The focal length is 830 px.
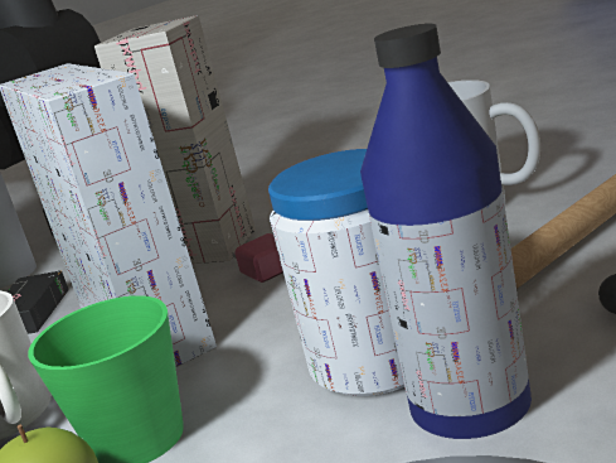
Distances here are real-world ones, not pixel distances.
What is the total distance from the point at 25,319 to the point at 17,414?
0.621ft

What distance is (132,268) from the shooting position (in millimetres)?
558

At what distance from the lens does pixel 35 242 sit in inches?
36.70

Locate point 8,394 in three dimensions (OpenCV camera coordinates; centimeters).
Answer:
(-18.7, 10.1, 51.1)

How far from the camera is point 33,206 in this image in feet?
3.534

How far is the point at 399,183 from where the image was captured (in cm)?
39.8

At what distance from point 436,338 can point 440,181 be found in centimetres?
8.6

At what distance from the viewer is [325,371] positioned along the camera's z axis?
0.505 meters

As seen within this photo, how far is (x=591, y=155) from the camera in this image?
2.606 feet

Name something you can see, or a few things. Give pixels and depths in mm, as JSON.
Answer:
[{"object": "cup", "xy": [117, 386], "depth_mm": 460}, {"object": "bottle", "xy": [444, 247], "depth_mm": 405}, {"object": "box", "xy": [187, 133], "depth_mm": 710}]

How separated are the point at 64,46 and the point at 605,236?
56.1 centimetres

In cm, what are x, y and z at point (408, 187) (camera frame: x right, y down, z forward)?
(4.8, -2.1, 39.6)

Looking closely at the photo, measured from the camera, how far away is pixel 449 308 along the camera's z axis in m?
0.417

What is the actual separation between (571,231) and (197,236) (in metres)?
0.325

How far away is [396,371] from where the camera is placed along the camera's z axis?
0.493 m
